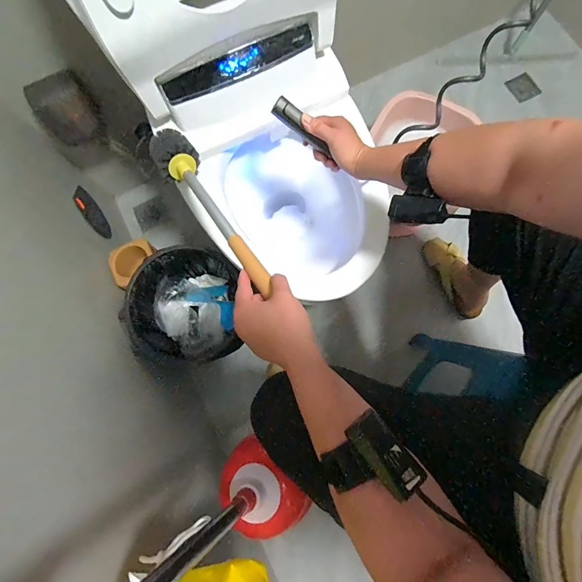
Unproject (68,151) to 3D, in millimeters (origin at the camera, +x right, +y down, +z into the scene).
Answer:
(-536, -336, 791)

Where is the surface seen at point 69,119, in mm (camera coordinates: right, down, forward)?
(-508, -393, 754)

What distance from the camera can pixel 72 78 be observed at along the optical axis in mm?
711

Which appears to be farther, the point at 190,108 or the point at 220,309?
the point at 220,309

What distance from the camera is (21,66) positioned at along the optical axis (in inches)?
25.58

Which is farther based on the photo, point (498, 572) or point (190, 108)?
point (190, 108)

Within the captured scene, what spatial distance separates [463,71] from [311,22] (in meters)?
0.898

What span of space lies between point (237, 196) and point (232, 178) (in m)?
0.043

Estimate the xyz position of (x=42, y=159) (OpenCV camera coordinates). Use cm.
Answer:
(-55.3, -29.2, 72.9)

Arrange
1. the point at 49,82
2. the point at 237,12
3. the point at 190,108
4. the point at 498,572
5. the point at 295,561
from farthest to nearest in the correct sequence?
the point at 295,561 > the point at 49,82 > the point at 190,108 > the point at 237,12 > the point at 498,572

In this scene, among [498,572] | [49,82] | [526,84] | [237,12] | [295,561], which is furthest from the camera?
[526,84]

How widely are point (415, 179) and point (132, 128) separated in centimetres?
78.3

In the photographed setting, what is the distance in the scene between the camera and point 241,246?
45.8cm

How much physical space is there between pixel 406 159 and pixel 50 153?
0.781m

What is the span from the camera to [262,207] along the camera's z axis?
81.7 cm

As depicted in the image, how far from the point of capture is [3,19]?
59.9 centimetres

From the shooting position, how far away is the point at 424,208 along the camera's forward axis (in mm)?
420

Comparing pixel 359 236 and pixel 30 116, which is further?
pixel 30 116

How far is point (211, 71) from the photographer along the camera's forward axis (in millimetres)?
587

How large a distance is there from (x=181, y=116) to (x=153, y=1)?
0.174 metres

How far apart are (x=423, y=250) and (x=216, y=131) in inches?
24.68

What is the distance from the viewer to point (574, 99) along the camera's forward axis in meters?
1.161

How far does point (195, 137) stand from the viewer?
63.9 cm
